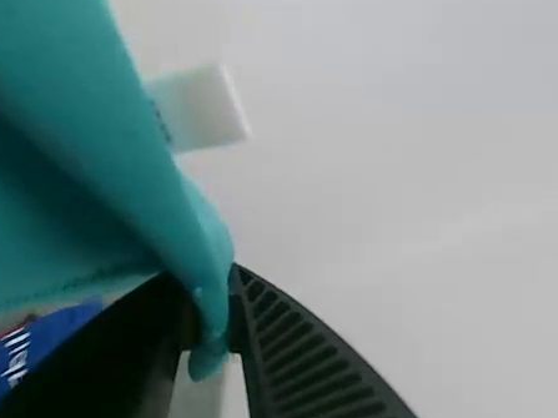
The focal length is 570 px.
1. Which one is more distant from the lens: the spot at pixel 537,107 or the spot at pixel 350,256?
spot at pixel 350,256
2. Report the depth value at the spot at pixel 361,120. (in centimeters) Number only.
64.9
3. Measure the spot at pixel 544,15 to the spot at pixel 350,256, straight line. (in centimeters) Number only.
36.5
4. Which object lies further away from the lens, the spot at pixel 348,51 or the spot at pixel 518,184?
spot at pixel 518,184
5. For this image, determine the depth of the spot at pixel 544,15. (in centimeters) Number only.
58.8
